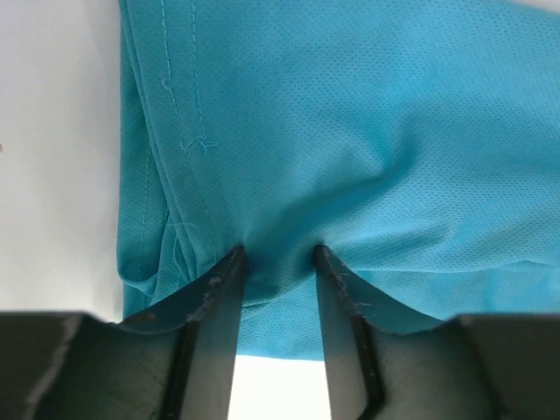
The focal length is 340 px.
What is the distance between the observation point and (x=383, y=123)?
135 mm

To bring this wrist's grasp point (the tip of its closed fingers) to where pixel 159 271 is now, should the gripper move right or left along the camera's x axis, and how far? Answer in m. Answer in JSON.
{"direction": "left", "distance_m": 0.049}

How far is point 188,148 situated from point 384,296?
0.279 ft

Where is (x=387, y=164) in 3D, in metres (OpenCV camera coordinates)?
(0.043, -0.020, 0.140)

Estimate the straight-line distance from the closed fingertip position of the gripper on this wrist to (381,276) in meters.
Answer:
0.053

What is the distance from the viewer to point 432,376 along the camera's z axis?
0.138 ft

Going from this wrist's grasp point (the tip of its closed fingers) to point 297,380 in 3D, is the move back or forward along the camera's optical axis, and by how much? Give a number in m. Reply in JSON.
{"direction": "forward", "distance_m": 0.060}

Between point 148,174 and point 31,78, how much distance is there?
0.049 meters

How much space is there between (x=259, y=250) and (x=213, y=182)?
3.5cm

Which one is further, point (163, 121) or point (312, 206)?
point (312, 206)

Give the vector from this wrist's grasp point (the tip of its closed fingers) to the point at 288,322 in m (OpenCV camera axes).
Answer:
(0.004, 0.036, 0.018)

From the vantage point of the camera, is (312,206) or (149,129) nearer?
(149,129)

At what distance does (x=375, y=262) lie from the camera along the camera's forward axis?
0.156 metres

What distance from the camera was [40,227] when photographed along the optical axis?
0.452 feet

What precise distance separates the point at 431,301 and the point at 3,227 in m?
0.198

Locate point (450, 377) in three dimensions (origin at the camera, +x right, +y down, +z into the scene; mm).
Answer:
(19, 18, 38)

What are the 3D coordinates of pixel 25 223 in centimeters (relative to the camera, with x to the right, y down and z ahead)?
(-10.3, 0.4, 13.6)

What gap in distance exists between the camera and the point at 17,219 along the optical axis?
0.135 meters

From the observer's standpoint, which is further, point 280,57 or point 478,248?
point 478,248

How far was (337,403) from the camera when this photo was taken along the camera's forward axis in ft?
0.310

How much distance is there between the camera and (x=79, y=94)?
0.392 ft

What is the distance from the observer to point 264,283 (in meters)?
0.149

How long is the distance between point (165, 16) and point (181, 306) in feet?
0.296

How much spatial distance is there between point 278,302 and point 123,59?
11.6 cm

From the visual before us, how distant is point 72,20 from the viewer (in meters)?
0.110
